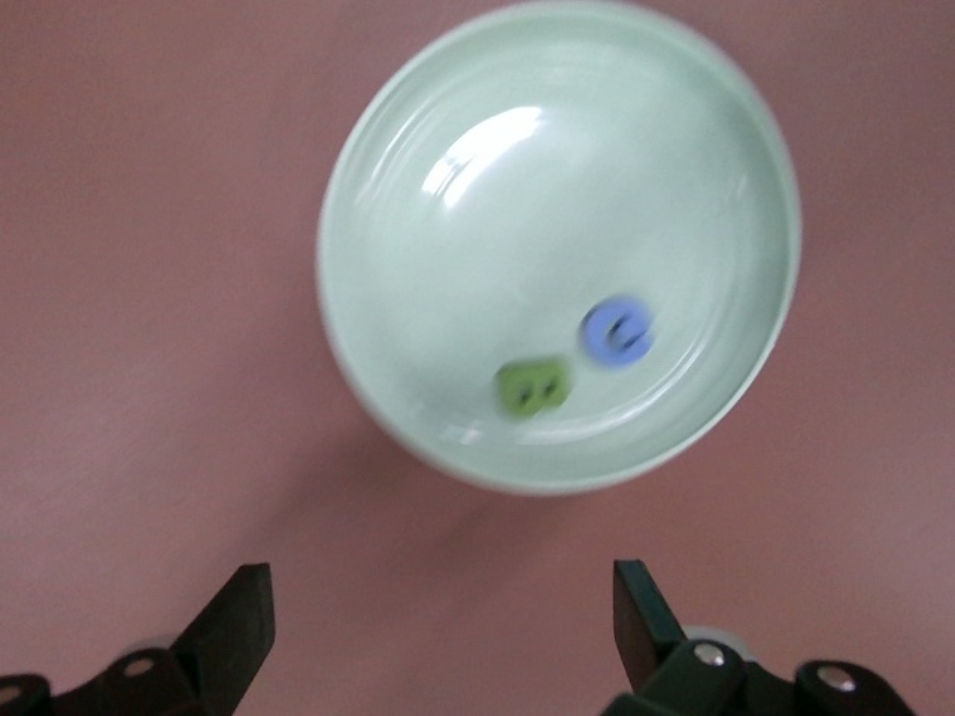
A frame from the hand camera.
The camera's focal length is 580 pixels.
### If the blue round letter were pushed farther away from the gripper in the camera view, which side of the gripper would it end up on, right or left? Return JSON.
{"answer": "right"}

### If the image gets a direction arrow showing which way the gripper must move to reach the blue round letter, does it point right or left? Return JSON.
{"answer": "right"}

